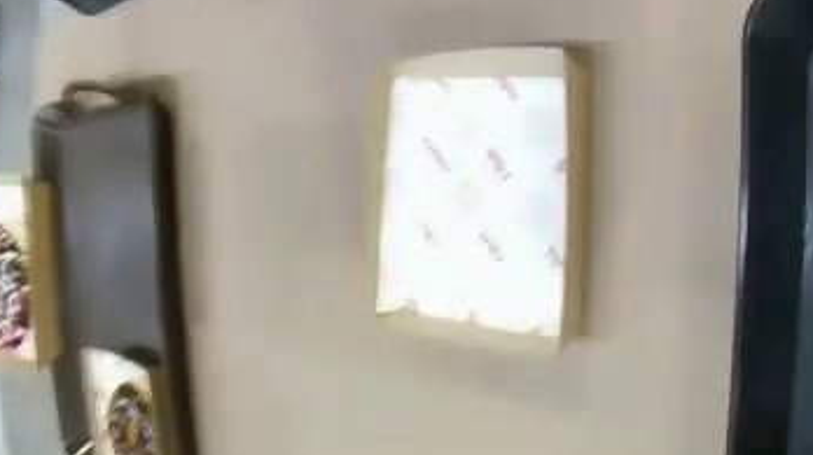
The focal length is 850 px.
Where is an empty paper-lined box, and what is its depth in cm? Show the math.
Position in the image: (477, 194)
Opposite edges: (483, 50), (483, 337)
Size in pixels = 337 - 50 = 287 px
Real size ≈ 15.0 cm
Distance = focal length · real size / size in pixels = 850 · 15.0 / 287 = 44.4 cm
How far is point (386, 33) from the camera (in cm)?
46.1
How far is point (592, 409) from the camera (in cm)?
42.0
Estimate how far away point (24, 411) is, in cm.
358.3
